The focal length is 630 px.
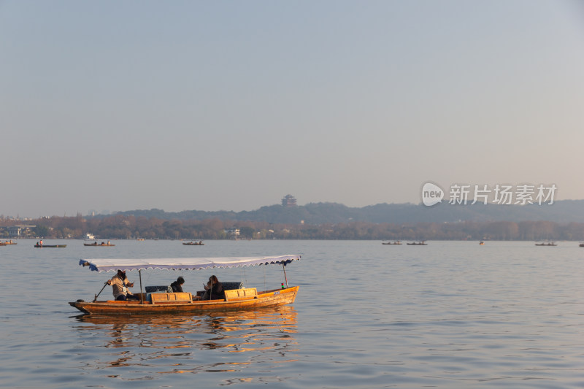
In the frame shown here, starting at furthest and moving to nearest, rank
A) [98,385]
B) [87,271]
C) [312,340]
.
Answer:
[87,271] → [312,340] → [98,385]

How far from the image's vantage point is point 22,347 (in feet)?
76.8

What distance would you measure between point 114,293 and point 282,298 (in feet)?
31.8

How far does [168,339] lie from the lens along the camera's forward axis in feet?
83.7

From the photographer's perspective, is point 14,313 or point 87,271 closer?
point 14,313

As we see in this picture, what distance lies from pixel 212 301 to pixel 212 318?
4.49 feet

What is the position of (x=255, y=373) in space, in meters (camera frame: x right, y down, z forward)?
(-1.12, 5.54, 19.41)

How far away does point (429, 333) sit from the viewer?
27.3 metres

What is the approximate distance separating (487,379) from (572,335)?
10.7 metres

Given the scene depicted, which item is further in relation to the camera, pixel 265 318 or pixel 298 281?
pixel 298 281

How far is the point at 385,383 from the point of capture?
1811 cm

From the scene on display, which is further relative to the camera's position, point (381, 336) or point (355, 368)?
point (381, 336)

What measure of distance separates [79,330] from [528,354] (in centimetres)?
1892

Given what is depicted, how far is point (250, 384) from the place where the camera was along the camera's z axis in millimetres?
18000

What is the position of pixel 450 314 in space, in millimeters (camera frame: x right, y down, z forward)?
(8680, 6615, 34406)

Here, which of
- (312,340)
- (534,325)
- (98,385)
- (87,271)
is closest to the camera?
(98,385)

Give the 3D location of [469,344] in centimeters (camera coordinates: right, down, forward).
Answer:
(701, 590, 2470)

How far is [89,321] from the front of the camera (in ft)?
102

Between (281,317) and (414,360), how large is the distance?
12.8 metres

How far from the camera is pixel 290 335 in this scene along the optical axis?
26.9 meters

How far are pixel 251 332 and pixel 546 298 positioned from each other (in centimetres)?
2604

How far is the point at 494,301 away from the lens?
42531 mm

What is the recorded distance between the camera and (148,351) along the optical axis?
22.8 metres
